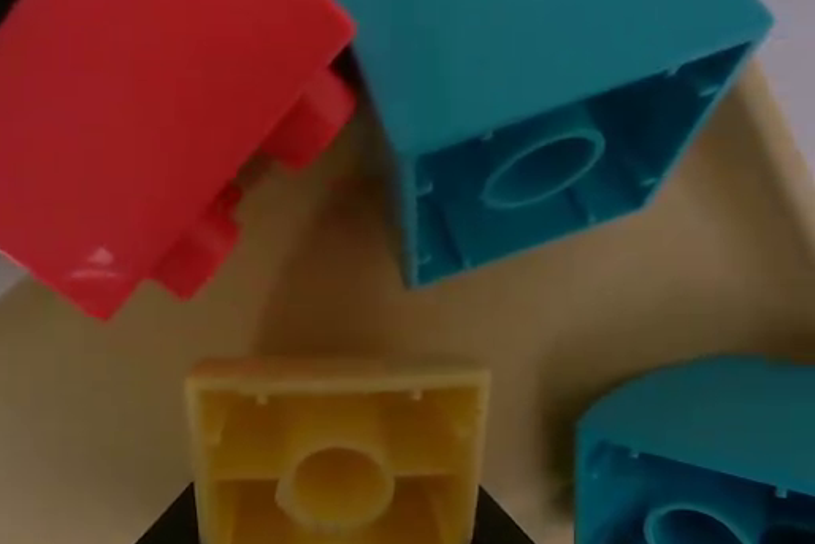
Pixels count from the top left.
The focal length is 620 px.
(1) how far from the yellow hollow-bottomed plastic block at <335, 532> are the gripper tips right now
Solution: 0.020 meters.
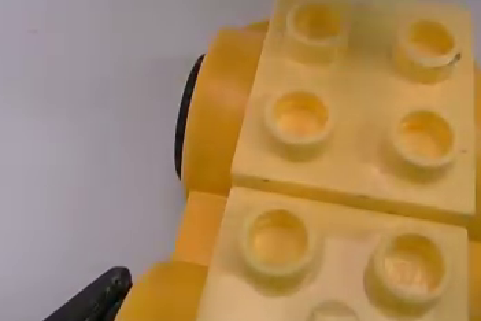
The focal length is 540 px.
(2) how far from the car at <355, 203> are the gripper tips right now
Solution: 0.033 meters.
